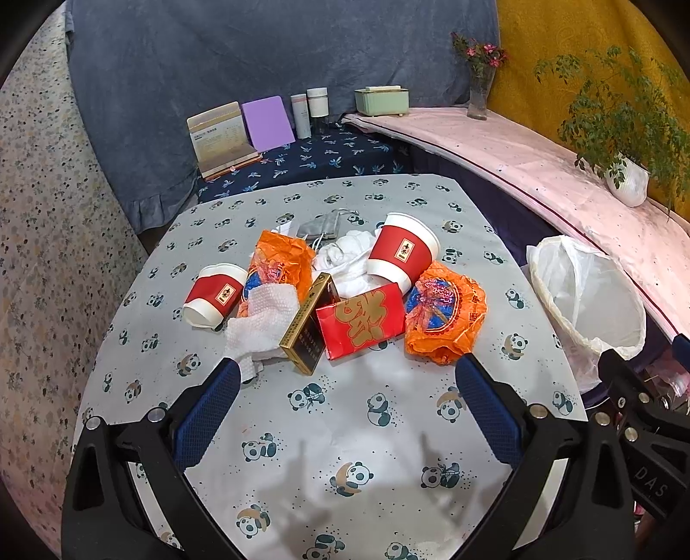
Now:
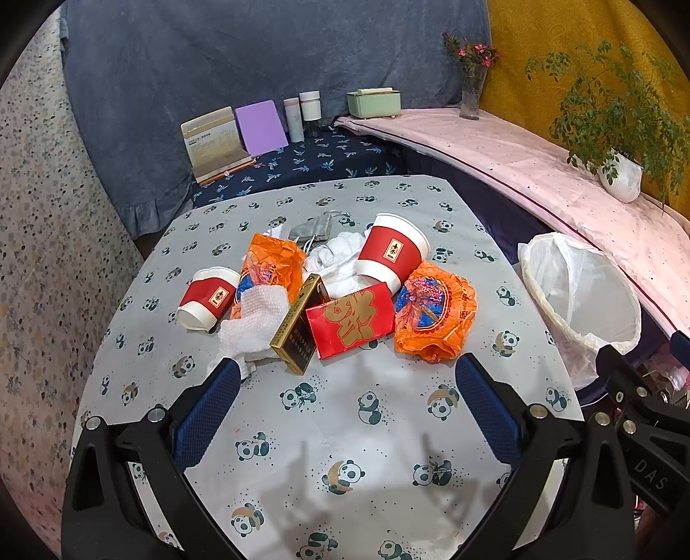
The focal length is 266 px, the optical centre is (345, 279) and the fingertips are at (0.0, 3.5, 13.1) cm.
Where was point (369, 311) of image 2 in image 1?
[380, 311]
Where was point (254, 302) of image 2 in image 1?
[262, 300]
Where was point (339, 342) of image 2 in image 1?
[349, 342]
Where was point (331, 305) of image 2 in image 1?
[342, 305]
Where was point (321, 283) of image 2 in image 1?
[332, 282]
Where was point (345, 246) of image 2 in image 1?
[355, 245]
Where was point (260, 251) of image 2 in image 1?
[268, 248]
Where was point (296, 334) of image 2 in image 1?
[306, 334]
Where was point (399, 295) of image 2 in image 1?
[409, 296]
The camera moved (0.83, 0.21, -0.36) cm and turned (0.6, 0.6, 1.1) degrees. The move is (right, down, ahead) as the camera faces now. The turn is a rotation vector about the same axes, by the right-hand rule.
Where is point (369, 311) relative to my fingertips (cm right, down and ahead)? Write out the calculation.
In image 1: (380, 311)
Lens distortion: small
Corrected for the turn = (380, 311) rotated by (-0.6, -0.6, -1.1) degrees = (378, 313)
Parallax in x = 378 − 369 = 9 px, too small to triangulate
Depth by eye ≈ 27.2 cm
Right of the camera = (x − centre x) × depth / focal length = (369 − 345) × 27.2 / 266 = 2.5 cm
Down from the camera = (y − centre y) × depth / focal length = (311 − 279) × 27.2 / 266 = 3.3 cm
Offset = (right, down, depth) − fingertips = (2.5, 3.3, 27.2) − (0.0, 3.5, 13.1) = (2.5, -0.2, 14.1) cm
Would closing now pinch that exact spot? no
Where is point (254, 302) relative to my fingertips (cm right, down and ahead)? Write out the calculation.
In image 1: (262, 300)
Lens distortion: small
Corrected for the turn = (262, 300) rotated by (-0.6, -0.6, -1.1) degrees = (259, 305)
Parallax in x = 259 − 254 = 5 px, too small to triangulate
Depth by eye ≈ 29.4 cm
Right of the camera ≈ -10.6 cm
Down from the camera ≈ 2.6 cm
Offset = (right, down, depth) − fingertips = (-10.6, 2.6, 29.4) − (0.0, 3.5, 13.1) = (-10.6, -0.9, 16.3) cm
Would closing now pinch that exact spot? no
